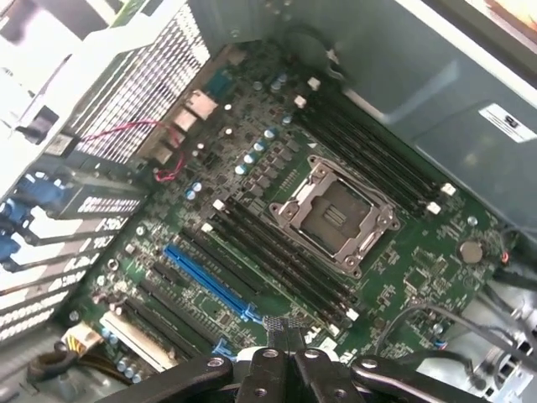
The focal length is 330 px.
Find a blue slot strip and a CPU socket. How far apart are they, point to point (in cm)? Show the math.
Blue slot strip: at (245, 310), depth ≈ 29.0 cm
CPU socket: at (334, 214), depth ≈ 30.0 cm
Gap in the image plane ≈ 11.6 cm
Depth gap = 30.0 − 29.0 = 1.0 cm
Distance = √(gap in the image plane² + depth gap²) = √(11.6² + 1.0²) = 11.6 cm
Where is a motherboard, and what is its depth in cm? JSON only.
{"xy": [299, 213], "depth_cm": 29.4}
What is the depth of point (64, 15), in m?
0.273
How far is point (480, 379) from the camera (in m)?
0.304
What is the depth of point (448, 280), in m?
0.298
